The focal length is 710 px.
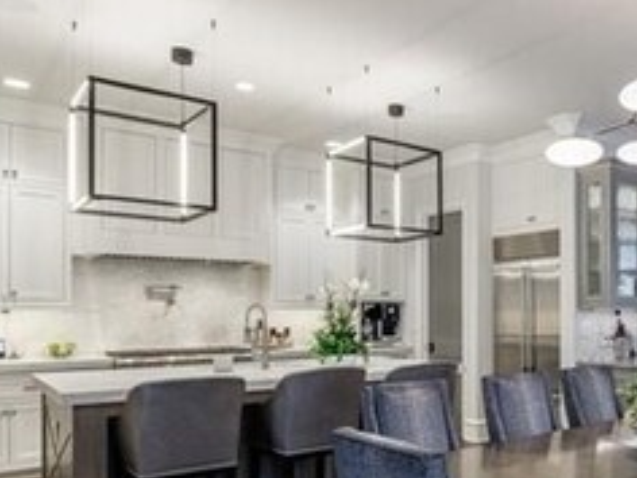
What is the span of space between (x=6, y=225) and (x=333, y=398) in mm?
3346

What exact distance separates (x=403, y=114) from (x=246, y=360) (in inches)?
96.4

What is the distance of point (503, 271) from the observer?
630 cm

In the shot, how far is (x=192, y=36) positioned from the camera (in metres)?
4.59

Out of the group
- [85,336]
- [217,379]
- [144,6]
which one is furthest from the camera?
[85,336]

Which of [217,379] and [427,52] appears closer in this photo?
[217,379]

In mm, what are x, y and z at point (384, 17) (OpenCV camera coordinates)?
(404, -1183, 4006)

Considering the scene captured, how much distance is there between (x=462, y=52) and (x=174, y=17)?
1.61 meters

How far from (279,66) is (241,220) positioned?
83.6 inches

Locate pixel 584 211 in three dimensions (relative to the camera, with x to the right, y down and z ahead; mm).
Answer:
(2182, -235, 5506)

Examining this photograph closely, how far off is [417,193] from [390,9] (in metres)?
3.42

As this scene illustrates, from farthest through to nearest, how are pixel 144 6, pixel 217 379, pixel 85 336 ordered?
pixel 85 336 > pixel 144 6 > pixel 217 379

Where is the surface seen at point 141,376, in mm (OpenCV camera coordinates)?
(-860, 741, 4028)

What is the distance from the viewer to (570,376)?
11.0 ft

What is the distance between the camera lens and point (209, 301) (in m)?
7.00

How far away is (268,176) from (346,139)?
867 mm

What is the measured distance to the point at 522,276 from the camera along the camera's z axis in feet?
19.8

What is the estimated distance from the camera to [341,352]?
14.5ft

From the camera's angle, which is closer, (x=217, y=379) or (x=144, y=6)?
(x=217, y=379)

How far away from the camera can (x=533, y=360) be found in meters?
5.80

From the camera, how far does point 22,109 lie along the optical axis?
6.23 metres

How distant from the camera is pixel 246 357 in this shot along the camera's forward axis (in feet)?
21.5
